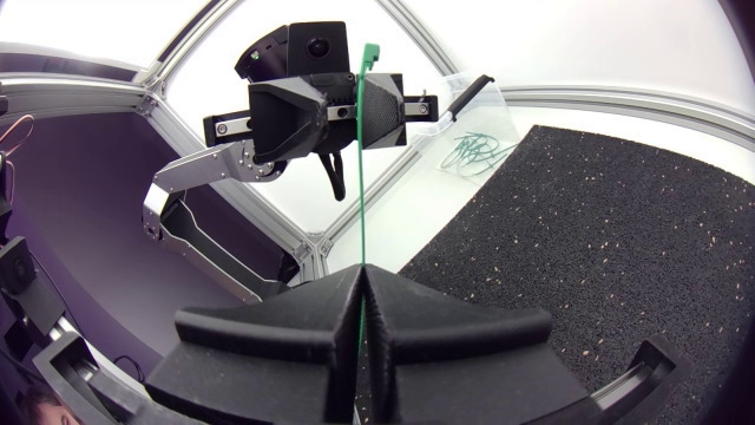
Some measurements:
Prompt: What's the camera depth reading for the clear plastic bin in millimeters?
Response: 608 mm

